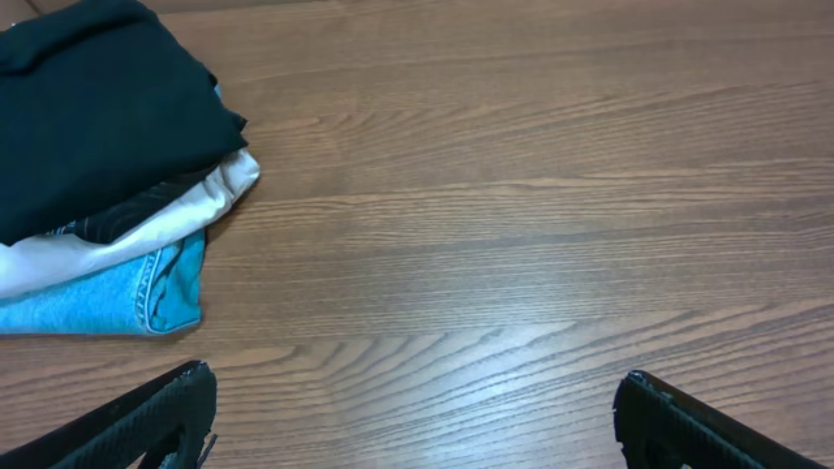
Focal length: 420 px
- How far must the arm move sideways so the gripper is aligned with the white garment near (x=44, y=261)?
(1) right 0.311 m
(2) left 0.311 m
- (2) left 0.311 m
